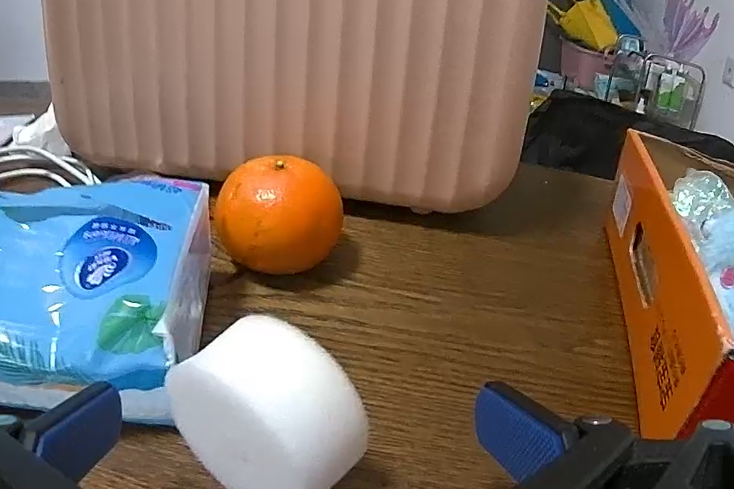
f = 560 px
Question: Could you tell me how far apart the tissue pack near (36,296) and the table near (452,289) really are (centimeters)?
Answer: Roughly 19.8 cm in a straight line.

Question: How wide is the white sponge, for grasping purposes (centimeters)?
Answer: Something like 5.6 cm.

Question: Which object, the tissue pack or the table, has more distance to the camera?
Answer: That's the table.

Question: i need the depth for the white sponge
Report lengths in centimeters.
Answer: Looks like 14.3 cm.

